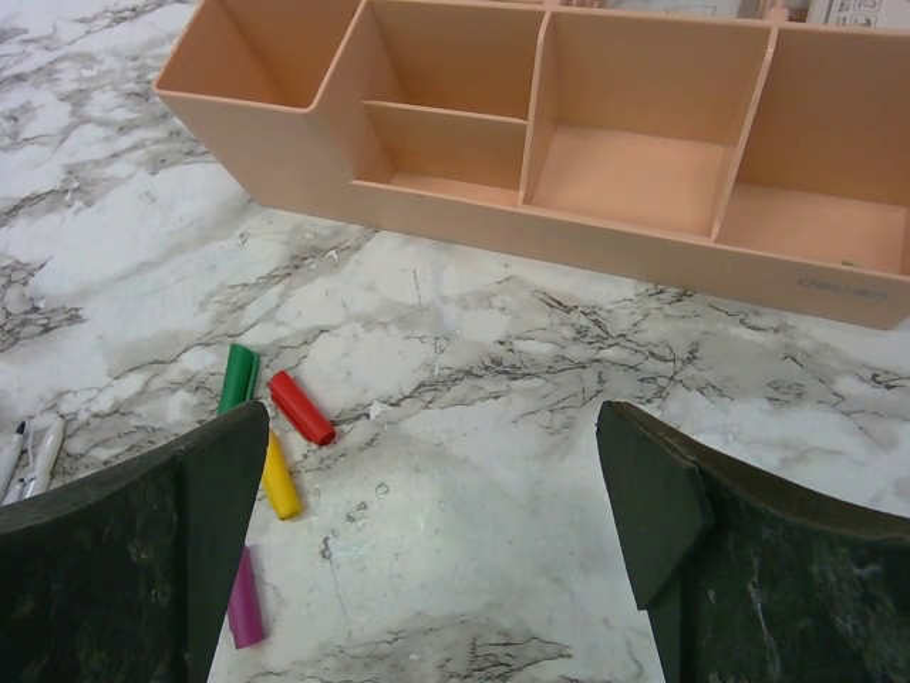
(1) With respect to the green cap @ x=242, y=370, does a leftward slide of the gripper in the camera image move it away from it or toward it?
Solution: toward it
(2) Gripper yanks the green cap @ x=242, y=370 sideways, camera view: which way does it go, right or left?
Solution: right
